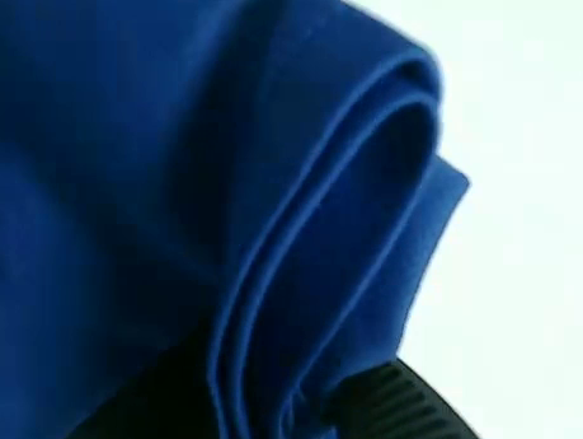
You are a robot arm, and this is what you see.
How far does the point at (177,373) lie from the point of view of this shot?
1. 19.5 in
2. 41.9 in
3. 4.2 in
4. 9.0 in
3. 4.2 in
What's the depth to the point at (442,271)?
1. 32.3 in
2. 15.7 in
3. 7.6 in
3. 7.6 in
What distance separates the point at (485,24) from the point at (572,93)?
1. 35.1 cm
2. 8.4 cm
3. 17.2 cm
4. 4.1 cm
4. 4.1 cm
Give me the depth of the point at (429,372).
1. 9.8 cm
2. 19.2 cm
2. 19.2 cm
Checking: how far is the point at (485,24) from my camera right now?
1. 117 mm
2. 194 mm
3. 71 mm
2. 194 mm
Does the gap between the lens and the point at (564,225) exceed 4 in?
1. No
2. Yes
2. Yes
